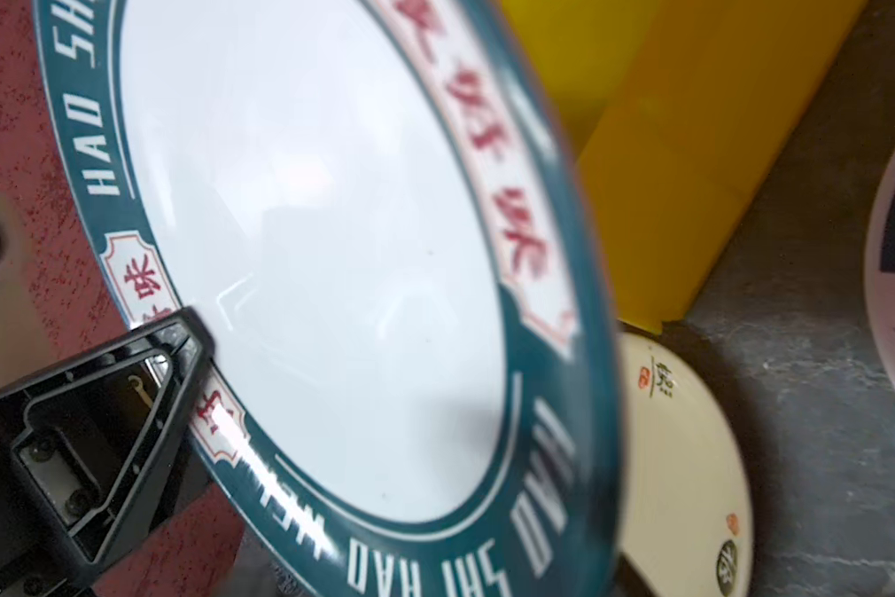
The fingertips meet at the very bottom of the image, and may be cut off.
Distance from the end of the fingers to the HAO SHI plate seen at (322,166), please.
Estimated at 7.1 centimetres.
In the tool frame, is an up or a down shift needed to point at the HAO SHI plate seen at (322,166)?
Go up.
